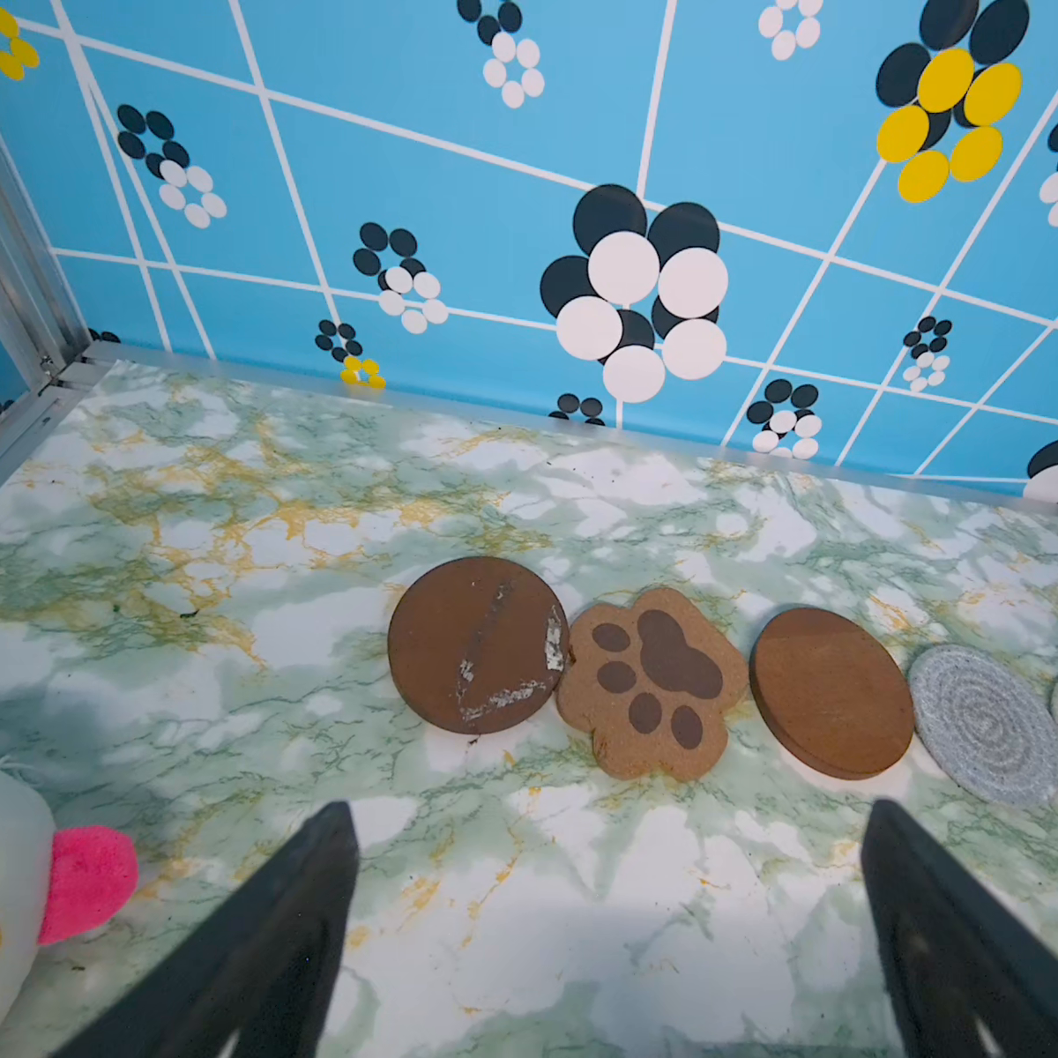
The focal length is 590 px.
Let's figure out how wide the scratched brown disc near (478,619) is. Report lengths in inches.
around 4.3 inches
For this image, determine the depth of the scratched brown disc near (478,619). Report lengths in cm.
around 38.2 centimeters
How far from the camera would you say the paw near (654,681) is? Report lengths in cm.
around 38.1 centimeters
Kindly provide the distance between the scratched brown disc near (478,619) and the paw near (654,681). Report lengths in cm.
around 11.9 centimeters
